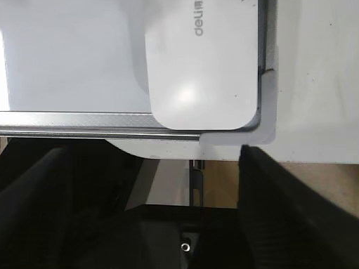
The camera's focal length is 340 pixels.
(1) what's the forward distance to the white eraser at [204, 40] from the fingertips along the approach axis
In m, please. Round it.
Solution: Around 0.08 metres forward.
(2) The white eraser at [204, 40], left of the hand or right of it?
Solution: Pretty sure it's right.
